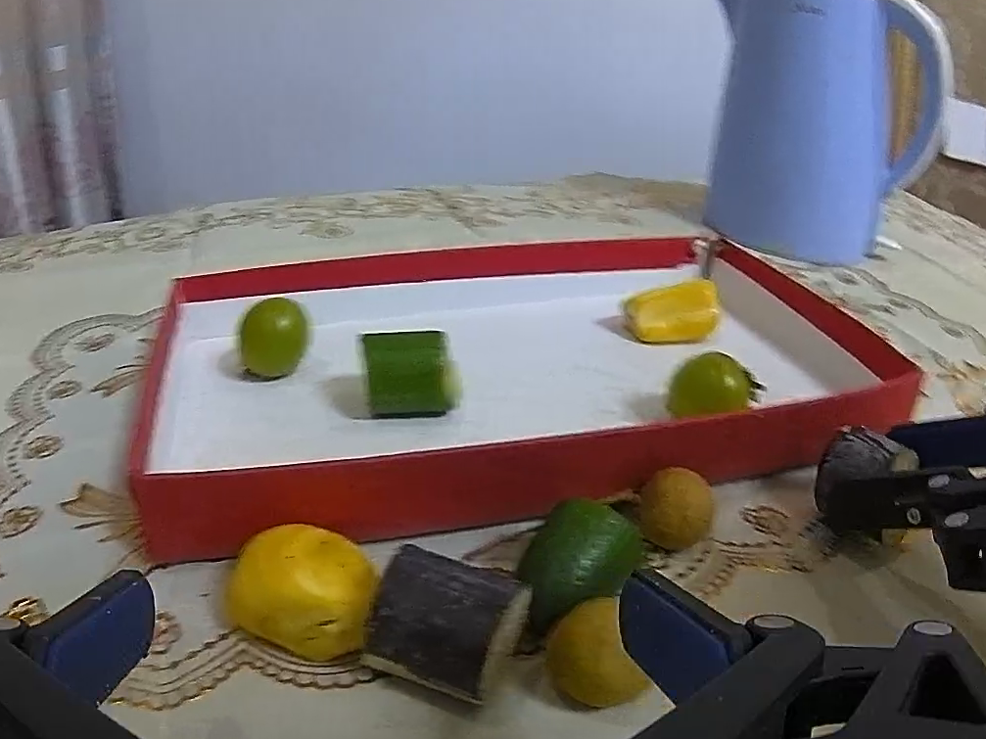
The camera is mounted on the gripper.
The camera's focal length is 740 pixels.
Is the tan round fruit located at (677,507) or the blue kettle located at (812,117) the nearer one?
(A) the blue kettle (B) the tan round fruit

B

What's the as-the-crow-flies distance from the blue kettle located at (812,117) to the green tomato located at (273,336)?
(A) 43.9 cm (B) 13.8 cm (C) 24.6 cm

A

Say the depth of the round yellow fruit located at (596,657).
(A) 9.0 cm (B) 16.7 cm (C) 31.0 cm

B

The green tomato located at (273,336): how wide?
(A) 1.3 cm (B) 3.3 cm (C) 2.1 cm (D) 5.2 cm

B

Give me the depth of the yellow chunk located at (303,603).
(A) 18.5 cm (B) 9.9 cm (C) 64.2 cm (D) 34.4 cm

A

